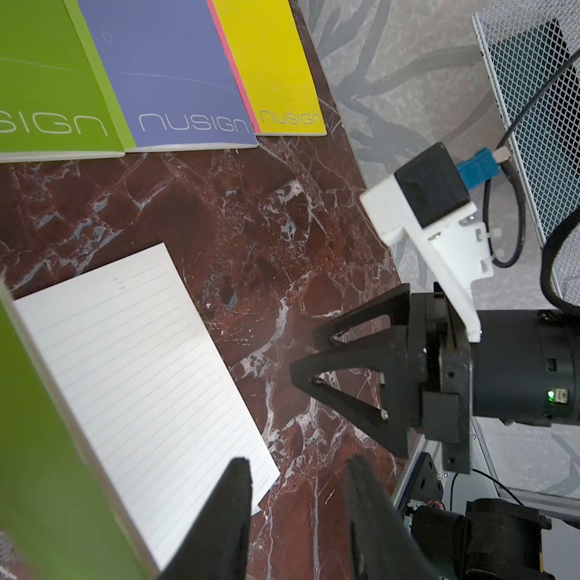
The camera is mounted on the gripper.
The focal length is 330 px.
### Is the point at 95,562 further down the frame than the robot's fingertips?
Yes.

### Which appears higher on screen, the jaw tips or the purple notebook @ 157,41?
The purple notebook @ 157,41.

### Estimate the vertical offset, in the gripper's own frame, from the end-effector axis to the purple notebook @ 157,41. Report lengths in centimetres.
Up: 14.1 cm.

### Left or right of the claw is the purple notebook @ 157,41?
Left.

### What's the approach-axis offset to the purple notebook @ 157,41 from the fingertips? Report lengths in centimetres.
About 28.3 cm.

